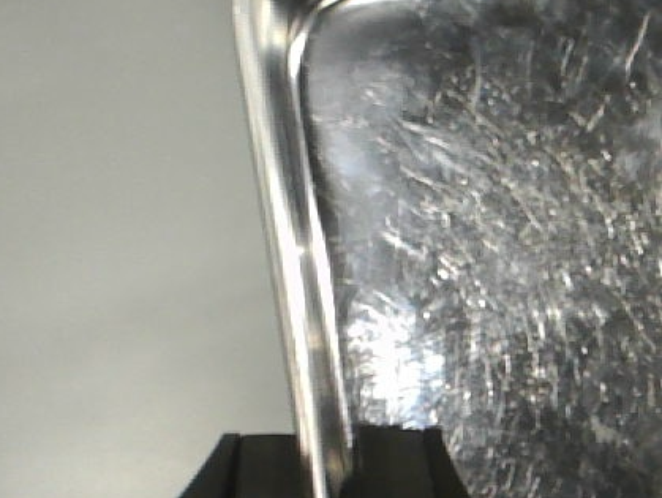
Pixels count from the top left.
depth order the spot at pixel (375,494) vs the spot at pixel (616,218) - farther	the spot at pixel (616,218)
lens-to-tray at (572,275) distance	165 mm
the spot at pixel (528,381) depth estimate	161 mm
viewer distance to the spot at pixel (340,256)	160 mm
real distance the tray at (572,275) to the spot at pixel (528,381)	24 mm
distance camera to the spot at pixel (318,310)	156 mm
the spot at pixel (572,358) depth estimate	163 mm
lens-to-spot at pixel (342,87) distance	166 mm
